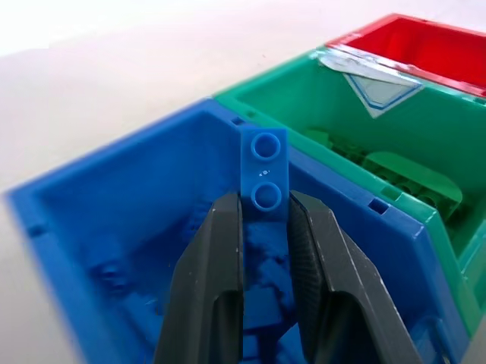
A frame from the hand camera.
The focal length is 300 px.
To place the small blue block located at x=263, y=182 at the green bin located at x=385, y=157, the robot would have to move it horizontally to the right in the image.
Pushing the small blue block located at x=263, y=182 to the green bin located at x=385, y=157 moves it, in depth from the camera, farther
